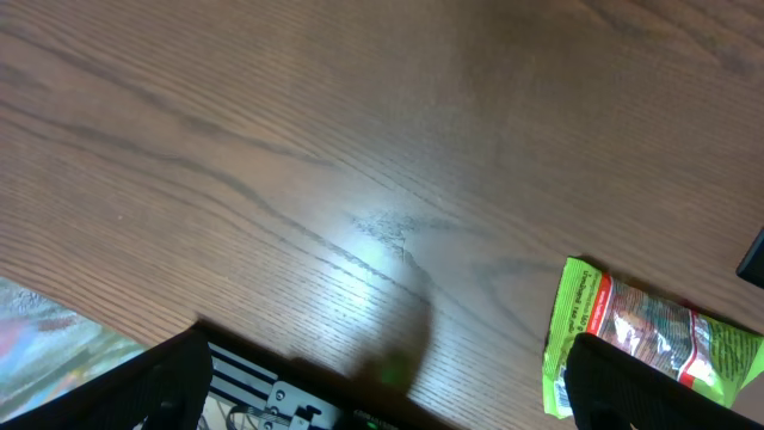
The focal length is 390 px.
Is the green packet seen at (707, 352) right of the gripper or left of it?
Right

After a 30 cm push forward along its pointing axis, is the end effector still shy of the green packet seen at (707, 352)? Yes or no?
No

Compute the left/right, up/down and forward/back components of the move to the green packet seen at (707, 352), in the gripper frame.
24.5 cm to the right, then 14.9 cm down, then 14.5 cm forward

